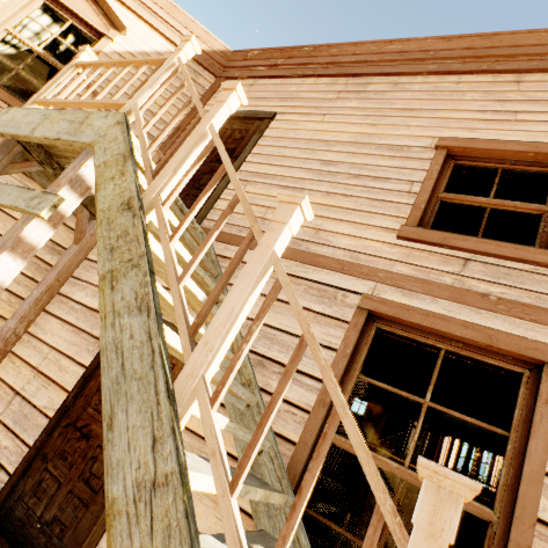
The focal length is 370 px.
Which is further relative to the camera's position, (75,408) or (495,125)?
(495,125)

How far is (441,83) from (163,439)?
486 centimetres

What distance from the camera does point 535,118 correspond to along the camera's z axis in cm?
372

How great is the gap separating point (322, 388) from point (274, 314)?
838mm

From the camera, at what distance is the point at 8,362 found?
4131 millimetres

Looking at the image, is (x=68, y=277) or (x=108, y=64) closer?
(x=108, y=64)

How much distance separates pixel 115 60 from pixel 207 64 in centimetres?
276

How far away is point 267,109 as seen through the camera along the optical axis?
17.4ft

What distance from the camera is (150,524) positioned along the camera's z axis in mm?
1195

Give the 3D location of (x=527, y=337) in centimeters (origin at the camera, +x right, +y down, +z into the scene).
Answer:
(179, 45, 262)

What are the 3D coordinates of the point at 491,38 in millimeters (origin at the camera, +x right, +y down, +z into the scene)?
(2533, -2736, 4354)

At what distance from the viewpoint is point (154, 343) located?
1.59 m

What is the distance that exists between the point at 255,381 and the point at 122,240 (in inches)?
60.0

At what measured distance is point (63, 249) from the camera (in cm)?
481

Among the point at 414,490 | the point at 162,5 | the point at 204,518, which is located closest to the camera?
the point at 204,518

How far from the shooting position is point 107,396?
1.52m

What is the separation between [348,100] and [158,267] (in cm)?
364

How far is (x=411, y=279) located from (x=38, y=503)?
3684 millimetres

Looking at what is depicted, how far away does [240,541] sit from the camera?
116cm

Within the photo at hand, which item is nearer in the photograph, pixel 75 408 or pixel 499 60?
pixel 75 408

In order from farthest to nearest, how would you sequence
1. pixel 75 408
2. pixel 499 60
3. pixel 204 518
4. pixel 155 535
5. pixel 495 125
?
pixel 499 60 > pixel 495 125 > pixel 75 408 > pixel 204 518 > pixel 155 535

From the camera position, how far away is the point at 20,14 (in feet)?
17.4

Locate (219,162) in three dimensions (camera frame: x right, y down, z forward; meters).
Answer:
(-0.73, -1.48, 4.96)
